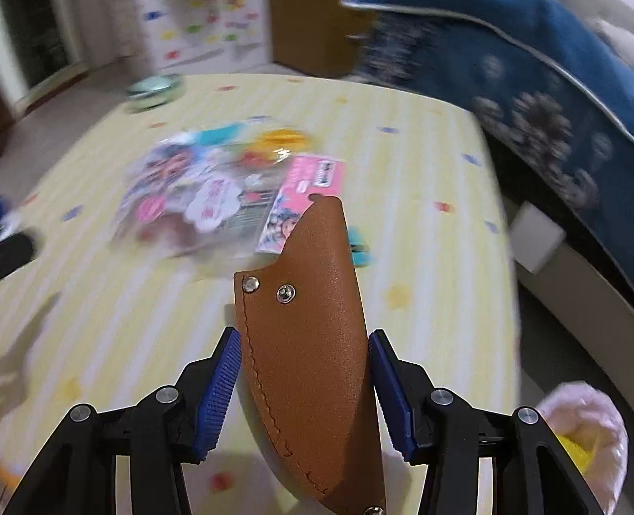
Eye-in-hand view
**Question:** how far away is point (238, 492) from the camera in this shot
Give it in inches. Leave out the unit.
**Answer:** 4.0

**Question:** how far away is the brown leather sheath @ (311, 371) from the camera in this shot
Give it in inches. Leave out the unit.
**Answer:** 4.3

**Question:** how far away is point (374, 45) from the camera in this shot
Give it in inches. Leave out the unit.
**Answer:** 17.5

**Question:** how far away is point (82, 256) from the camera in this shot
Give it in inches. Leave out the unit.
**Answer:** 6.7

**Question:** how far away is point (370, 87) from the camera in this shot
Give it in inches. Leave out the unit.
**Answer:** 12.4

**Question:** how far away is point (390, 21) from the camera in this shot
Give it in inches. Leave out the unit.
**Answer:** 15.3

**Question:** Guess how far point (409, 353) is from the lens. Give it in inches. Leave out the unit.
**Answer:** 5.6

